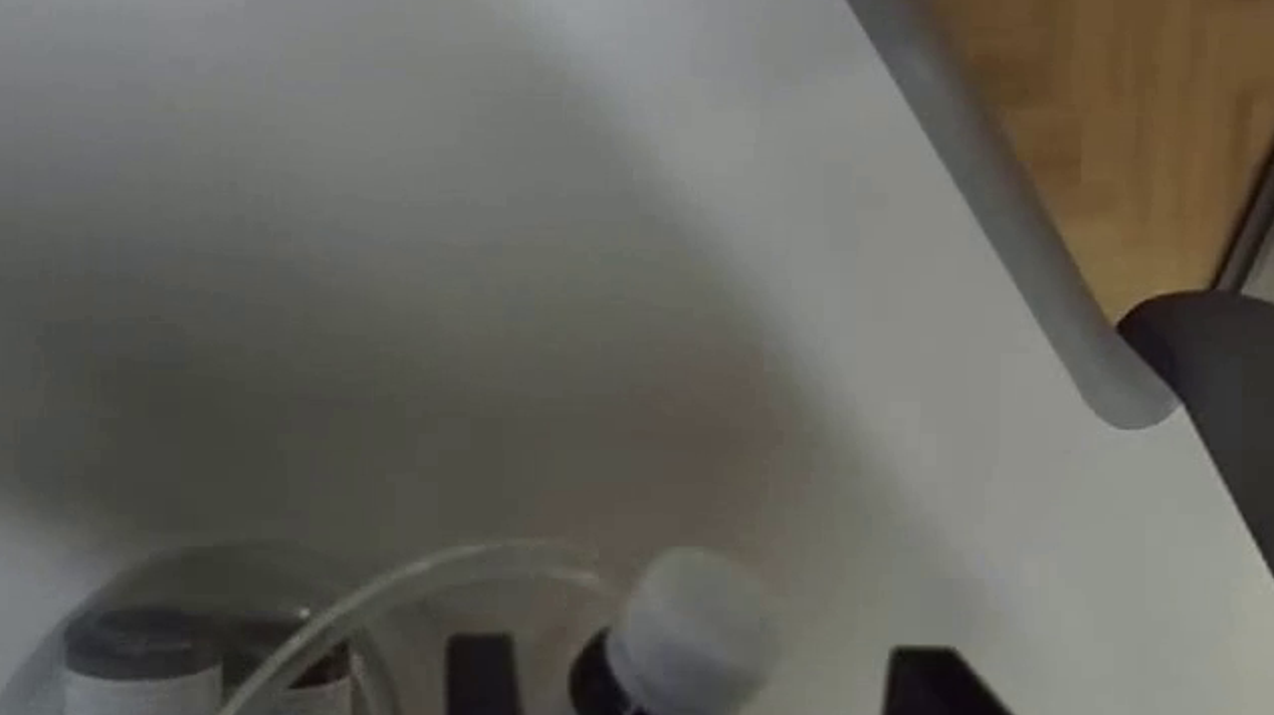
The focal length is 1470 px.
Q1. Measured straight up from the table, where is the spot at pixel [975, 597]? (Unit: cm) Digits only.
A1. 0.0

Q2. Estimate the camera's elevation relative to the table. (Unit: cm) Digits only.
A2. 21.9

